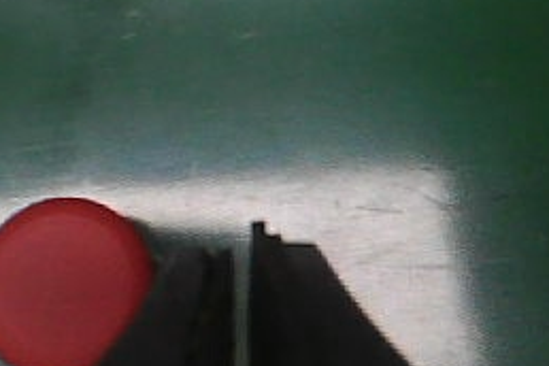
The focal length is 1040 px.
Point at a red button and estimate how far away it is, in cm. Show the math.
Location: (62, 271)
Endpoints: (8, 363), (106, 206)
Apparent size = sqrt((106 - 8)^2 + (363 - 206)^2) = 185 px
Physical size ≈ 4.4 cm
Depth = focal length * physical size / apparent size = 1040 * 4.4 / 185 = 24.7 cm
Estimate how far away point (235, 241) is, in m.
0.297
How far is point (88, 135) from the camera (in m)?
0.301
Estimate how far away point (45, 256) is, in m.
0.258
